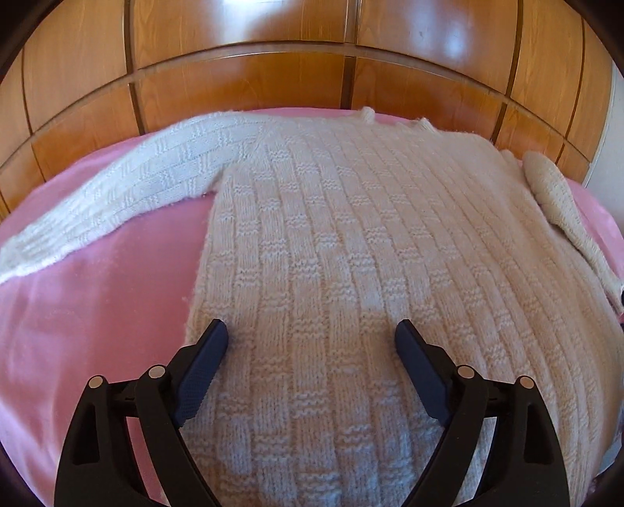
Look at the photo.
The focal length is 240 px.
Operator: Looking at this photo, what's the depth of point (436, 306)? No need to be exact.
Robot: 12 cm from the camera.
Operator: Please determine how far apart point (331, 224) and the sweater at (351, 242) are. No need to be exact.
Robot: Around 2 cm.
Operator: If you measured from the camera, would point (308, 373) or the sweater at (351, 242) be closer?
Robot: Point (308, 373), I think.
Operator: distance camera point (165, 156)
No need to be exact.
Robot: 17 cm from the camera.
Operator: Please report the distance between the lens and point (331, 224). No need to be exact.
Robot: 15 cm, roughly.
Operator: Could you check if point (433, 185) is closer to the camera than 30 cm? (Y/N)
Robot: Y
